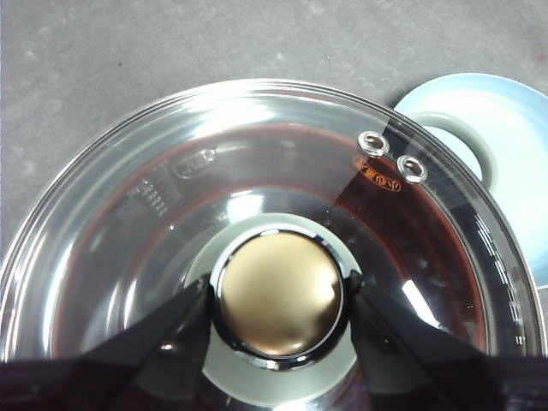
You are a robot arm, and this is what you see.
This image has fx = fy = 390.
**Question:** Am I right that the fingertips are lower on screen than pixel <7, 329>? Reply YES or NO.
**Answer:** NO

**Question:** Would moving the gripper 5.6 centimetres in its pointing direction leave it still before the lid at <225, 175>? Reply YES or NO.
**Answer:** YES

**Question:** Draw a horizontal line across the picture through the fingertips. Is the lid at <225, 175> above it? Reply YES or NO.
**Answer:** YES

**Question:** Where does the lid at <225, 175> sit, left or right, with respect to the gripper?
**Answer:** left

